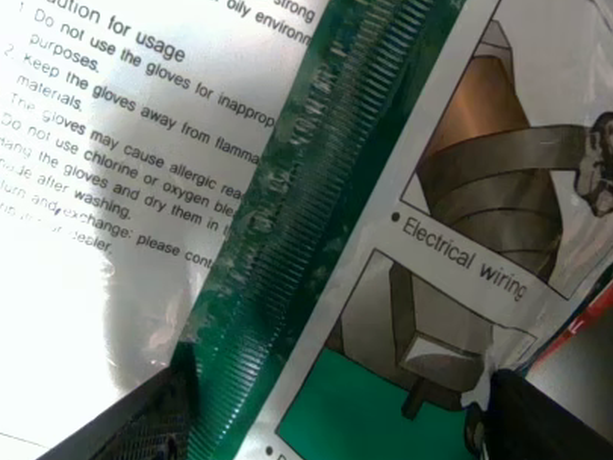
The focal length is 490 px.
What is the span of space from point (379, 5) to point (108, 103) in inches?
2.05

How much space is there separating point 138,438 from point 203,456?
25 millimetres

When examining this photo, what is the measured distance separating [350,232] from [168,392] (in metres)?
0.042

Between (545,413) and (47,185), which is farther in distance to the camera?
(47,185)

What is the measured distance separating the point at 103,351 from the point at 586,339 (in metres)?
0.105

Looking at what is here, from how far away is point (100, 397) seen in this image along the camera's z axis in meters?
0.107

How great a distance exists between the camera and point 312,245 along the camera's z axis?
0.281 ft

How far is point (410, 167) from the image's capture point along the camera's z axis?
0.269 feet

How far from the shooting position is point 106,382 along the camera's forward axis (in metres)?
0.105

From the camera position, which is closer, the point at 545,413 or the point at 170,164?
the point at 545,413

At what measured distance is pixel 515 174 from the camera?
0.081 m

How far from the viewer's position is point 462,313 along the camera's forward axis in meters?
0.084

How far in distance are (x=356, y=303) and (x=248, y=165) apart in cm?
3.2

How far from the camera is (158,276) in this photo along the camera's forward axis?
0.321 ft

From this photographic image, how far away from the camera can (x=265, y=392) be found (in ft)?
0.293

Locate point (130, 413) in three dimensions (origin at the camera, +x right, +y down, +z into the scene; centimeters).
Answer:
(-2.6, 2.7, 7.4)

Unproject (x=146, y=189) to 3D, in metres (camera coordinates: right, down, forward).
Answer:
(-0.030, -0.008, 0.095)

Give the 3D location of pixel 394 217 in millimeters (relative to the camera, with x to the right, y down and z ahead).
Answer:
(15, -2, 83)

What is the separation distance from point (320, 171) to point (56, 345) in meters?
0.067

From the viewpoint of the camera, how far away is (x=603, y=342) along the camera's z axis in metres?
0.106
